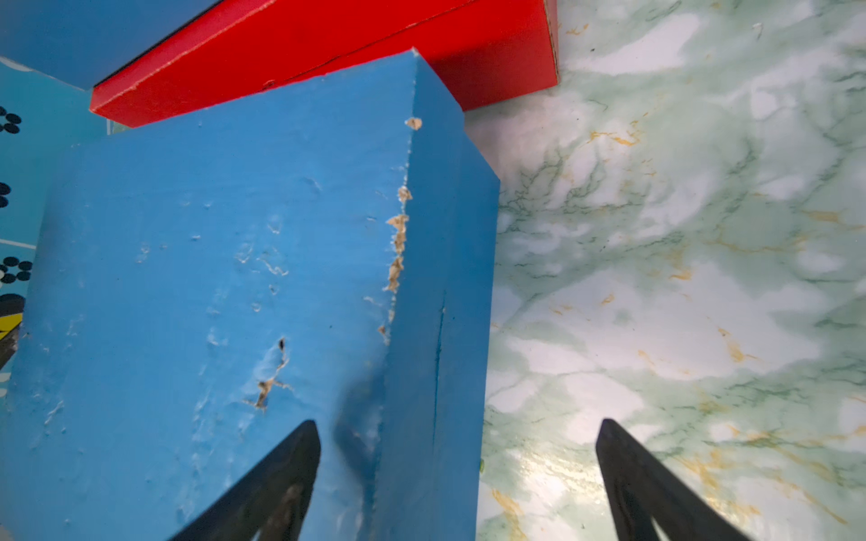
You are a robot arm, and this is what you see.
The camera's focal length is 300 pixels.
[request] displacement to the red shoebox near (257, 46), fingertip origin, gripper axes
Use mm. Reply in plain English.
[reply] Seen from the gripper's frame, the fingertips reach the red shoebox near (257, 46) by moving 115 mm left, 116 mm up and 149 mm forward.
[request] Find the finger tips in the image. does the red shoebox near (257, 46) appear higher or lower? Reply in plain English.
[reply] In the image, the red shoebox near (257, 46) appears higher than the finger tips.
